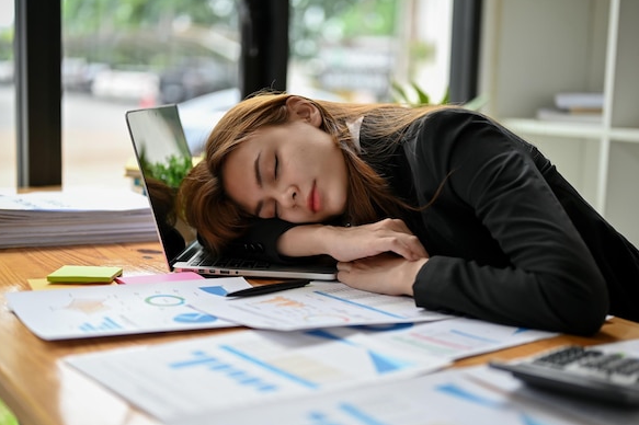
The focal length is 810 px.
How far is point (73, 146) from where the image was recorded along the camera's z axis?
6.98 feet

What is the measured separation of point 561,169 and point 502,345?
1877 mm

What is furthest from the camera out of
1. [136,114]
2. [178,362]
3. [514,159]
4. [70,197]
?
[70,197]

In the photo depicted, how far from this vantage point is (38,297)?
103 centimetres

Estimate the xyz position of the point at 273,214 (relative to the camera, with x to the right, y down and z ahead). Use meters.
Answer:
(-0.08, 0.00, 1.34)

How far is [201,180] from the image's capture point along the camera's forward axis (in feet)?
4.49

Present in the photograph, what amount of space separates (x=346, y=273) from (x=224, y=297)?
201mm

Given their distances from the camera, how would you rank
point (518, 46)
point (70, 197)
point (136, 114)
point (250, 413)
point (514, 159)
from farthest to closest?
point (518, 46) > point (70, 197) > point (136, 114) > point (514, 159) > point (250, 413)

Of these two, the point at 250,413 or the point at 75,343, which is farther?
the point at 75,343

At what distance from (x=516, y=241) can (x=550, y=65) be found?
185 cm

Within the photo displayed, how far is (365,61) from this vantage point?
2.83 meters

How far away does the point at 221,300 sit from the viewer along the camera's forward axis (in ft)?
3.40

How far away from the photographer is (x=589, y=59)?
8.88 feet

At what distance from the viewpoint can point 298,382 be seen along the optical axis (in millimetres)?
731

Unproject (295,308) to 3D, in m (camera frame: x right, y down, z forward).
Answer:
(-0.03, 0.12, 0.99)

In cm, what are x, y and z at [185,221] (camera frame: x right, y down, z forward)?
(-24, 2, 142)

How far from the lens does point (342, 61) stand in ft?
9.03

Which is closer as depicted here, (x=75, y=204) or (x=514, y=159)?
(x=514, y=159)

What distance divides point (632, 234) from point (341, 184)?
4.34 ft

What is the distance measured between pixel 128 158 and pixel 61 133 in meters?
0.20

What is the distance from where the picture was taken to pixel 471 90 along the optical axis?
2.70 meters

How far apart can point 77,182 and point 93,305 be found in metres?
1.20

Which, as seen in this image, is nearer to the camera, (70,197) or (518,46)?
(70,197)
